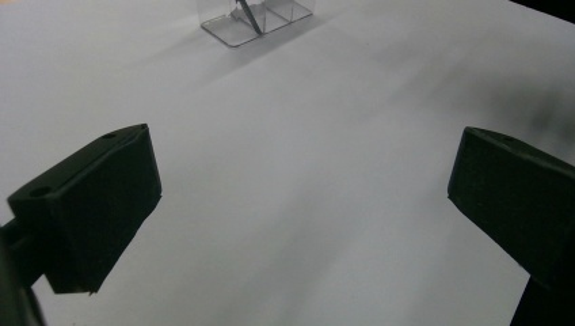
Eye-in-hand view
From the lens, the spot at x=540, y=212 is about 67 mm away.
In terms of distance to the camera, between the spot at x=197, y=296 and the spot at x=92, y=122 the larger belongs to the spot at x=92, y=122.
For the spot at x=431, y=243 versus the spot at x=392, y=84, the deeper object is the spot at x=392, y=84.
Between the spot at x=501, y=75 and the spot at x=197, y=296, the distance is 359 mm.
Along the camera's viewing axis, the spot at x=501, y=75 is 312 mm out.
Seen from the camera, the spot at x=166, y=30 lies at a depth of 307 mm.
